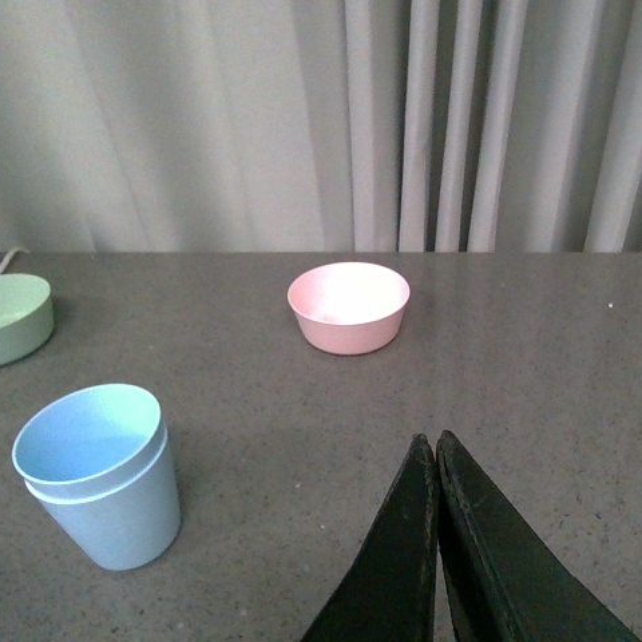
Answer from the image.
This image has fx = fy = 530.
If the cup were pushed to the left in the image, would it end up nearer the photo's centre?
no
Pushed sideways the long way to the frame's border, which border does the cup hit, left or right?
right
